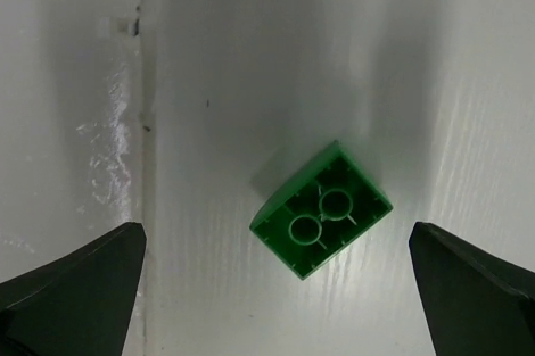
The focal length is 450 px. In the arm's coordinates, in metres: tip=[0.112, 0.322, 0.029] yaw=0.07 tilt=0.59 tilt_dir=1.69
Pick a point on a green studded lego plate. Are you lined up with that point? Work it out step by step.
Green studded lego plate: pixel (328, 203)
Going straight down, the gripper lands at: (279, 207)
Gap right in the picture: about 0.019 m
Gap up in the picture: about 0.003 m
Picture right, in the arm's axes = (cos(yaw), sin(yaw)) = (cos(0.07), sin(0.07)) = (0.998, 0.070)
Picture up, in the arm's axes = (-sin(yaw), cos(yaw)) = (-0.070, 0.998)
Move = gap right * picture right + gap up * picture up = 0.019 * (0.998, 0.070) + 0.003 * (-0.070, 0.998) = (0.019, 0.004) m
Goal = tip + move = (0.112, 0.322) + (0.019, 0.004) = (0.131, 0.326) m
Distance to move = sqrt(0.019^2 + 0.004^2) = 0.019 m
Lined up (within 0.02 m)? 0.019 < 0.02, so yes
